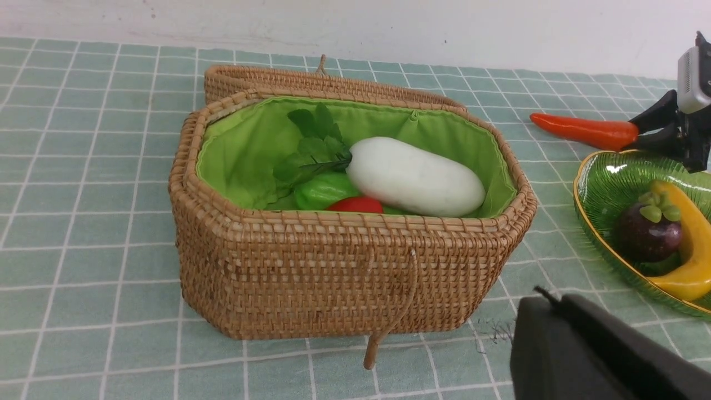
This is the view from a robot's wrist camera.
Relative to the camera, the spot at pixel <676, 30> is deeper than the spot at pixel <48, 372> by 49.8 cm.
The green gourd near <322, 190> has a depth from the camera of 41.4 cm.
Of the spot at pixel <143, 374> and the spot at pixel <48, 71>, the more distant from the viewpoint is the spot at pixel <48, 71>.
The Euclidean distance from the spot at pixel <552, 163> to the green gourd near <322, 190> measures 38.7 cm.
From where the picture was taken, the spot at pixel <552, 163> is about 66.9 cm away.
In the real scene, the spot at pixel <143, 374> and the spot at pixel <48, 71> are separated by 42.5 cm, point to point.
